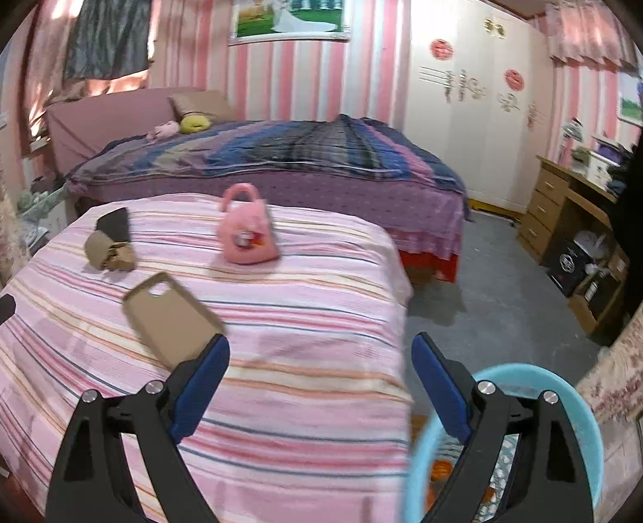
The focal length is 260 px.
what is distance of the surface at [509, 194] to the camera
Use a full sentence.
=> The surface at [509, 194] has a depth from the camera of 1.971 meters.
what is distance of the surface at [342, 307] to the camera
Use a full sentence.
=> The surface at [342, 307] has a depth from the camera of 0.265 meters.
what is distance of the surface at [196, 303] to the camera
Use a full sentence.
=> The surface at [196, 303] has a depth from the camera of 0.249 meters.
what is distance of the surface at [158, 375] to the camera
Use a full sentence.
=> The surface at [158, 375] has a depth from the camera of 0.180 meters.
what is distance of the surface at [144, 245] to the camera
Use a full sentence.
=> The surface at [144, 245] has a depth from the camera of 0.345 meters.
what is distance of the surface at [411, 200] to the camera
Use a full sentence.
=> The surface at [411, 200] has a depth from the camera of 0.814 meters.
